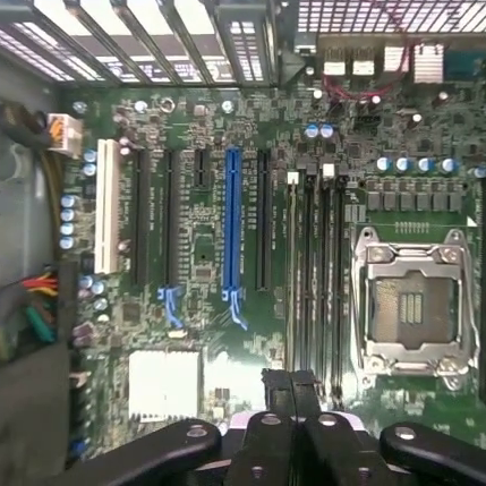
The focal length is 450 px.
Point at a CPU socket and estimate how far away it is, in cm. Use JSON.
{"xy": [412, 321], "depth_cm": 28.4}
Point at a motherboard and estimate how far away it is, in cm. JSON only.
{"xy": [357, 241], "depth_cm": 28.9}
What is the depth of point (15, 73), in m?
0.255
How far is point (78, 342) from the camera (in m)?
0.286
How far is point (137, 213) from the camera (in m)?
0.290
